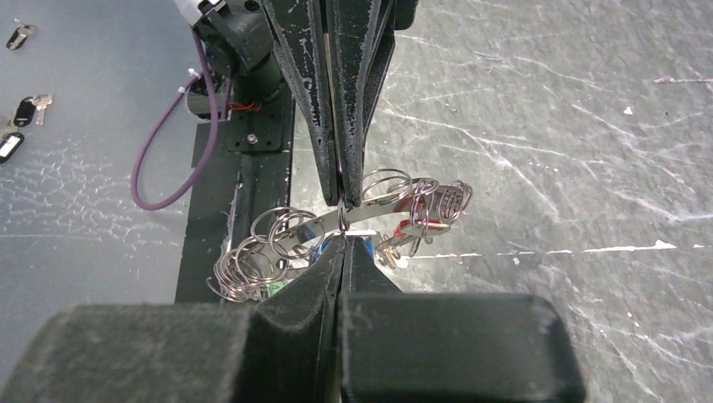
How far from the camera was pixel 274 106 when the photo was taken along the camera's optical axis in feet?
1.57

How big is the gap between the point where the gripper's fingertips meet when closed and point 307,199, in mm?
297

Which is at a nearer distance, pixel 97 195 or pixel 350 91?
pixel 350 91

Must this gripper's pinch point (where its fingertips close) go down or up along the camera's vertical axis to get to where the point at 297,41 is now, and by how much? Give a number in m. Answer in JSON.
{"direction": "up", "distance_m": 0.064}

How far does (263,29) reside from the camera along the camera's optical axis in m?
0.38

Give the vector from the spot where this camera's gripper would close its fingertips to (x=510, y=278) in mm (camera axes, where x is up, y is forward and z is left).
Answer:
(-66, 244, -166)

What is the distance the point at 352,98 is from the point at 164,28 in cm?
58.2

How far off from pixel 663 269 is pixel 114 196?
64.1cm

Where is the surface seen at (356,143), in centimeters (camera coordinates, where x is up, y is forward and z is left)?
(1.8, 11.9, 0.2)

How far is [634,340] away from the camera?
0.36 meters

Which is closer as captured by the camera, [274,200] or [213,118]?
[213,118]

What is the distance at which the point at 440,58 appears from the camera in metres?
0.51

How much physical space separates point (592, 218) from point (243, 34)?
1.413 ft

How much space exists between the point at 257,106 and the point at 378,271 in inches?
16.74

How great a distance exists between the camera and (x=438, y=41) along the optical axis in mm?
523

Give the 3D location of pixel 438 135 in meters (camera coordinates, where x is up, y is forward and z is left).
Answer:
(0.082, 0.465, -0.096)

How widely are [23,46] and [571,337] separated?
0.84 m

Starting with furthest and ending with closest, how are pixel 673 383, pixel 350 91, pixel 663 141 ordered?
1. pixel 663 141
2. pixel 673 383
3. pixel 350 91

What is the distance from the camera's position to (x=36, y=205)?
1.477 ft

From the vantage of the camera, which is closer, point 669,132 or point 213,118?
point 213,118

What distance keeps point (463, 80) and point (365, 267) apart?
451 millimetres

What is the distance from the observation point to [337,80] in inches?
4.33

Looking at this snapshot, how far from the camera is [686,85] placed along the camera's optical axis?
1.565 feet

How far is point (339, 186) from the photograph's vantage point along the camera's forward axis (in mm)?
129

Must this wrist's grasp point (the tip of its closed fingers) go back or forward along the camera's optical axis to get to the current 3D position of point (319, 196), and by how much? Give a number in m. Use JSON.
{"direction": "forward", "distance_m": 0.291}

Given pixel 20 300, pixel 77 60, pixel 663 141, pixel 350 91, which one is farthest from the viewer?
pixel 77 60

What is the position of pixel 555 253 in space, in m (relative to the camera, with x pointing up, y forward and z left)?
(-0.060, 0.401, -0.213)
